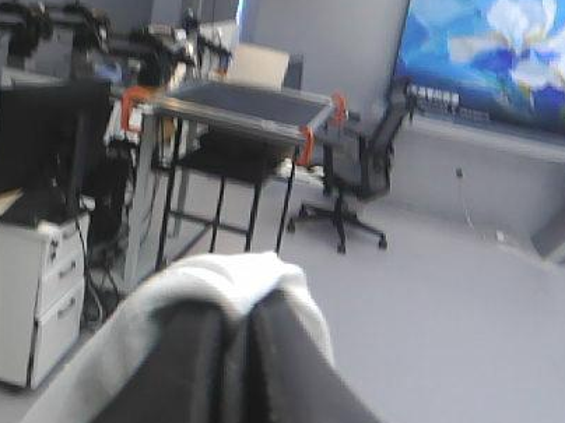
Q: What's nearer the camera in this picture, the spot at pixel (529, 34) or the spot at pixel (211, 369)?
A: The spot at pixel (211, 369)
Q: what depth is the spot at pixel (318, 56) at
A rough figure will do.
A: Approximately 14 ft
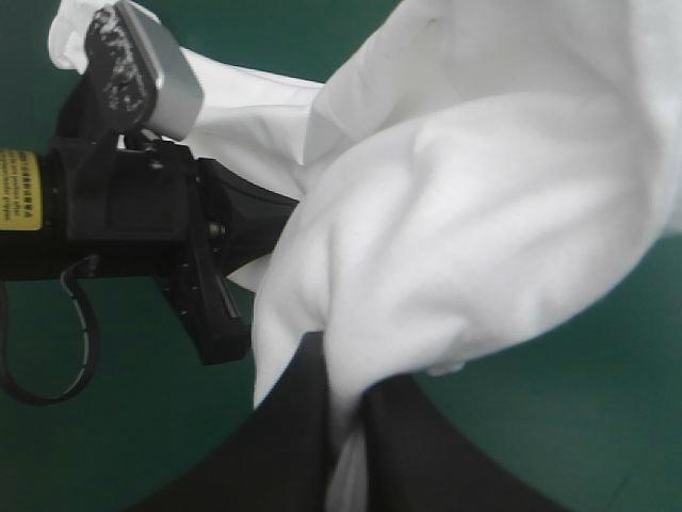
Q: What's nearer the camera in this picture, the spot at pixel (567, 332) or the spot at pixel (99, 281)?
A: The spot at pixel (567, 332)
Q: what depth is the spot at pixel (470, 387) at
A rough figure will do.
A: Approximately 1 ft
